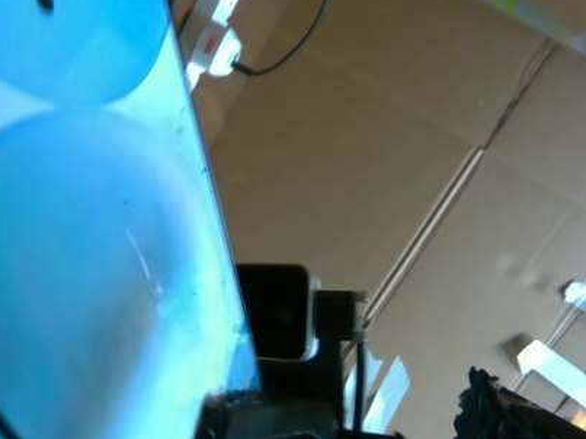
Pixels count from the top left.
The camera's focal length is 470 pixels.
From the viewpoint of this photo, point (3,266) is 4.9 cm away.
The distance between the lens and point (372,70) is 88.4 cm.
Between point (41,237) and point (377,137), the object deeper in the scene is point (377,137).
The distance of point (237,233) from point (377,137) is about 32.3 cm.
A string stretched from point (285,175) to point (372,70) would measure 24.7 cm.
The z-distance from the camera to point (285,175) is 92.4 cm.
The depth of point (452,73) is 87.4 cm.
